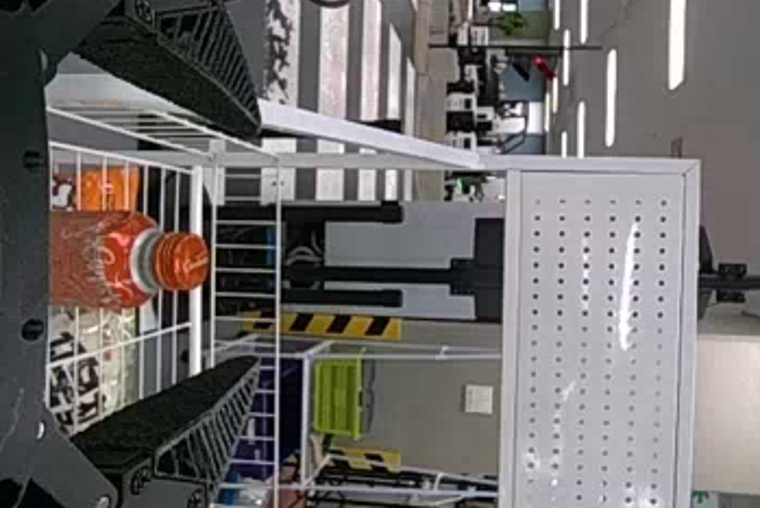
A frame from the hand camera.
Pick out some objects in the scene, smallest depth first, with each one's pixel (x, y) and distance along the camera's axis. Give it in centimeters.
orange bottle: [112, 260], 28.4 cm
white perforated metal panel: [599, 413], 47.7 cm
orange snack package: [116, 188], 54.2 cm
green plastic crate: [338, 410], 189.6 cm

